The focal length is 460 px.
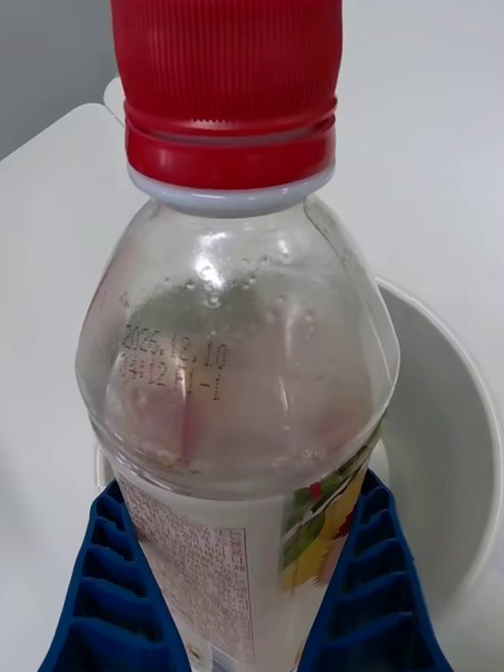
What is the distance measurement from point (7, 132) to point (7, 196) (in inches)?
6.10

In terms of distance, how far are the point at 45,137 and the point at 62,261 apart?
214 mm

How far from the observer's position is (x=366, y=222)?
527 mm

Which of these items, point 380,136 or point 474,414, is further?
point 380,136

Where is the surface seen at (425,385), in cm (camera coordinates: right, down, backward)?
(11.1, 3.2, -29.5)

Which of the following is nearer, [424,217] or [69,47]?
[424,217]

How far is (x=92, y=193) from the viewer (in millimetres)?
598

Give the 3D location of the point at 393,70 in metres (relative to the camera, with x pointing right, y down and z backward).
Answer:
(0.185, -0.349, -0.601)

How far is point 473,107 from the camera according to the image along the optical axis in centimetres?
56.3

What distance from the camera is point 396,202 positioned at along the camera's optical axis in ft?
1.741

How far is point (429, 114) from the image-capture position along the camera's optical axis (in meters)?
0.569

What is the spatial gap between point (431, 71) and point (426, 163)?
0.146 m

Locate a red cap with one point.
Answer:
(228, 76)

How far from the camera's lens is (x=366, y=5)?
0.650 meters

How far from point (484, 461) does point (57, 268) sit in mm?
516

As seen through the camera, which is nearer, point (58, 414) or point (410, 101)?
point (58, 414)

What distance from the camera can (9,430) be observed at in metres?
0.500

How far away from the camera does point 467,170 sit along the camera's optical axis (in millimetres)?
534
